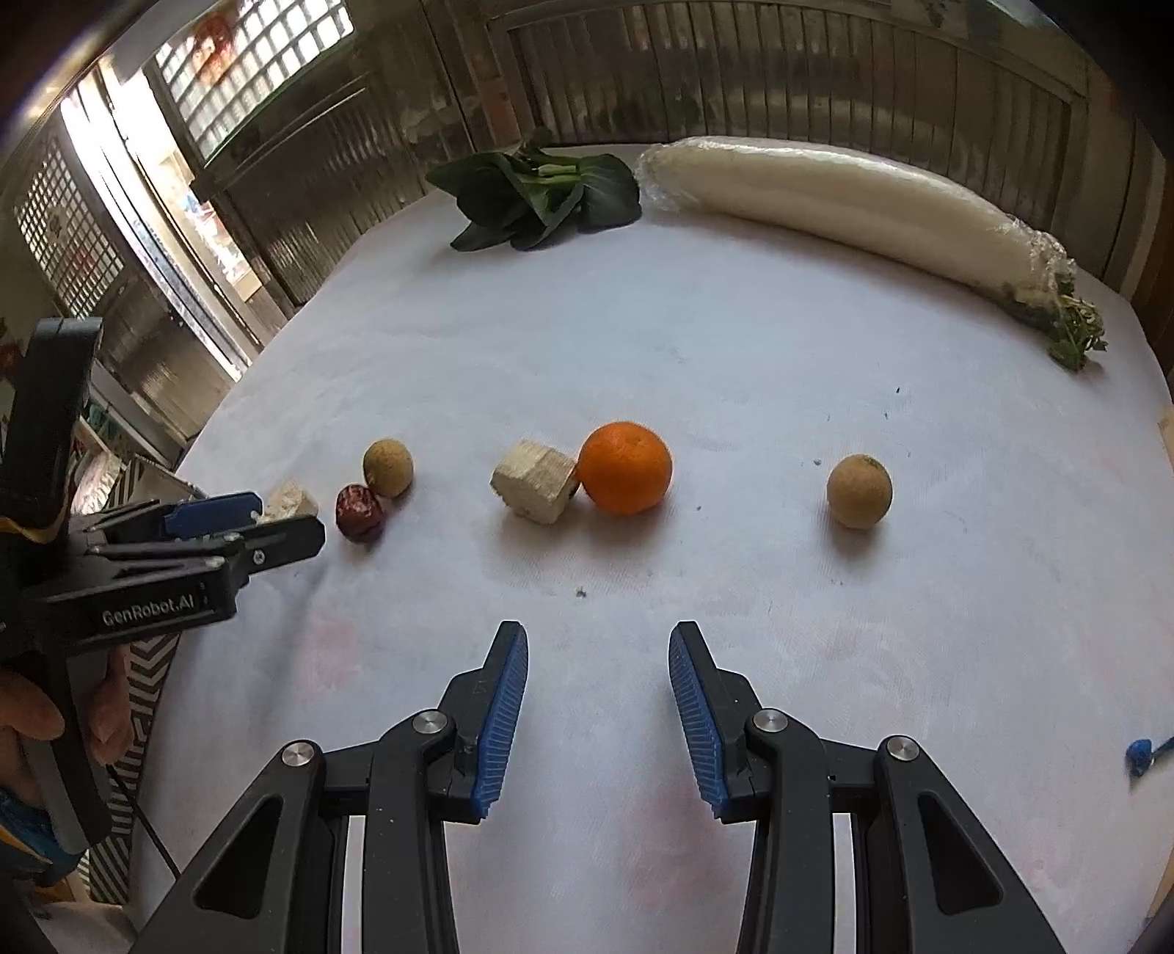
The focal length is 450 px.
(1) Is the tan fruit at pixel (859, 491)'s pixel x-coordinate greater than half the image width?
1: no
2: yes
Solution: 2
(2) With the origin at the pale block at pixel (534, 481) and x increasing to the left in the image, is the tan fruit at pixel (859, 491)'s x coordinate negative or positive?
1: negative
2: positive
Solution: 1
